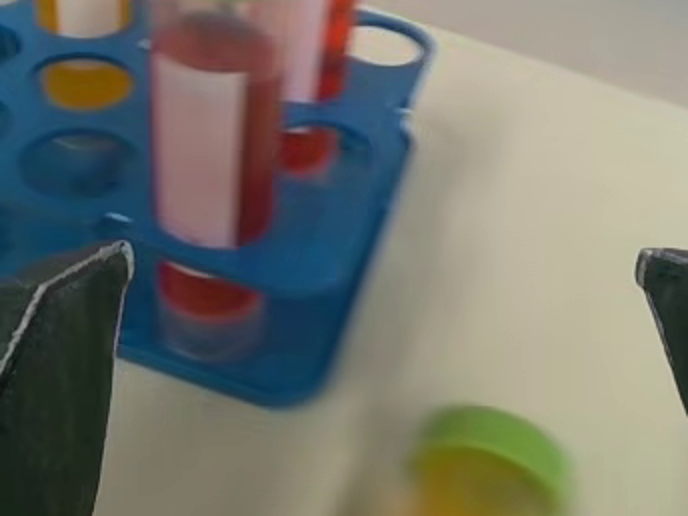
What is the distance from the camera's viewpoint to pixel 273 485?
0.194 m

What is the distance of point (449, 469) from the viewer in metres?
0.175

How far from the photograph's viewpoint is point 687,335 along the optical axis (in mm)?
94

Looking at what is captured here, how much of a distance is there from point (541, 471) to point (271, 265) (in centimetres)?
7.3

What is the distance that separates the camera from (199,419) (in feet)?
0.668

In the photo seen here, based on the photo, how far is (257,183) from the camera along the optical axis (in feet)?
0.558

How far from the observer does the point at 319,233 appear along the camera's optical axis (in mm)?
188

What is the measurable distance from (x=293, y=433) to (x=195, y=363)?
0.031 m

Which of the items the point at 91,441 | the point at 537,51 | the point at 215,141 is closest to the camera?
the point at 91,441

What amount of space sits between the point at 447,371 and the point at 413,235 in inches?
2.05

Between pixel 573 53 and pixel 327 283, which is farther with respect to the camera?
pixel 573 53

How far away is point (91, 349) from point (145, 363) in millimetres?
129

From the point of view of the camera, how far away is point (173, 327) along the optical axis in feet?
0.665

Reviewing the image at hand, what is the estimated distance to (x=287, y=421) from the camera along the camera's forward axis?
206 millimetres

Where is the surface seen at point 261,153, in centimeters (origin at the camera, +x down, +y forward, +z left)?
(-2.2, 16.4, 1.7)

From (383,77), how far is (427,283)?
0.065 meters

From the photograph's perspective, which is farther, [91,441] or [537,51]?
[537,51]

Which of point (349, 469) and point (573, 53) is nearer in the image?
point (349, 469)

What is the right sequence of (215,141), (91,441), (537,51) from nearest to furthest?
(91,441) → (215,141) → (537,51)

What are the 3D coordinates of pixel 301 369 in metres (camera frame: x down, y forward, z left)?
(0.029, 0.211, 0.011)

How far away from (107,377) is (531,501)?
0.365ft

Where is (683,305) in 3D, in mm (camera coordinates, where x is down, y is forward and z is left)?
(5, 94, -40)

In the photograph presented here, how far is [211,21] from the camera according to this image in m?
0.140
